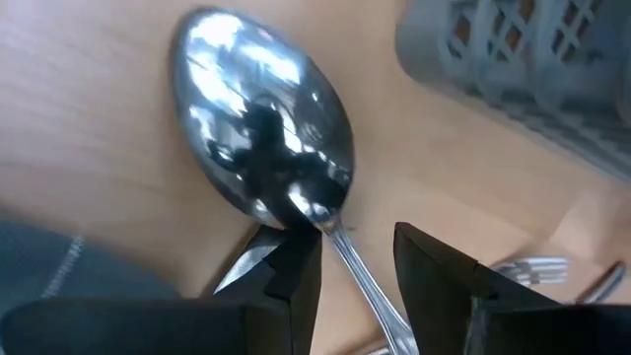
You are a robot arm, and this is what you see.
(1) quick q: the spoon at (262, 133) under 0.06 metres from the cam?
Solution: No.
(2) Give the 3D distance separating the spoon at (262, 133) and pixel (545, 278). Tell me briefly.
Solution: 0.194 metres
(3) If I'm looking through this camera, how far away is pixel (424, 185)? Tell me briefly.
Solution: 0.126 metres or so.
